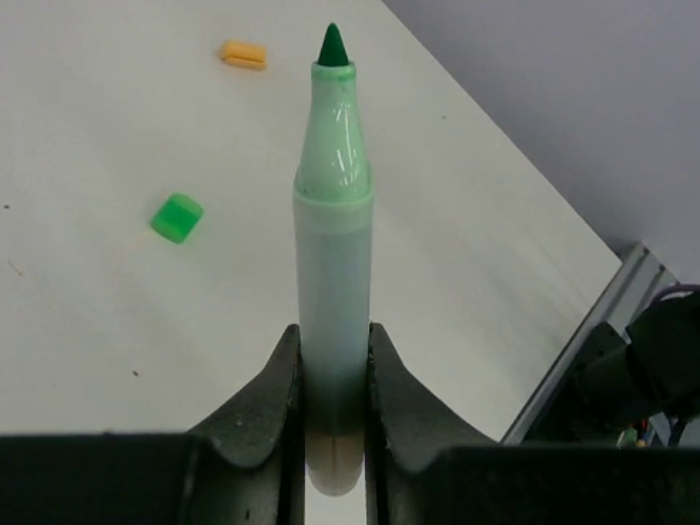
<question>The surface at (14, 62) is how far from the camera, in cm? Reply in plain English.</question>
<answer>It's roughly 41.3 cm from the lens.</answer>
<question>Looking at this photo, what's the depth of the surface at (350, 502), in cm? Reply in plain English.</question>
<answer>Looks like 36.3 cm.</answer>
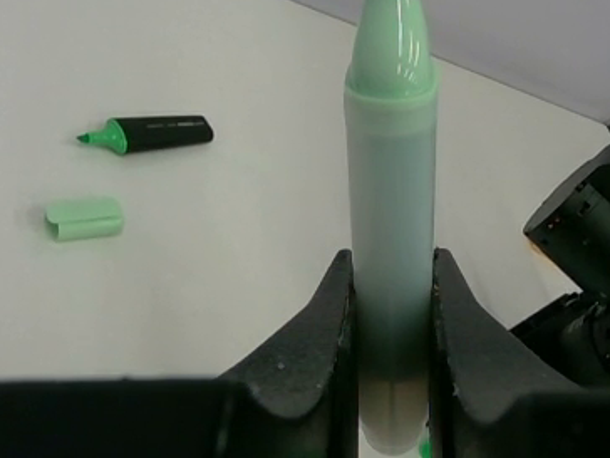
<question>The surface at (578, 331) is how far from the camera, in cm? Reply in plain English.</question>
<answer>It's roughly 35.7 cm from the lens.</answer>
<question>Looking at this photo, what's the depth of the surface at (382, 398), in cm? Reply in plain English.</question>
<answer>Looks like 12.6 cm.</answer>
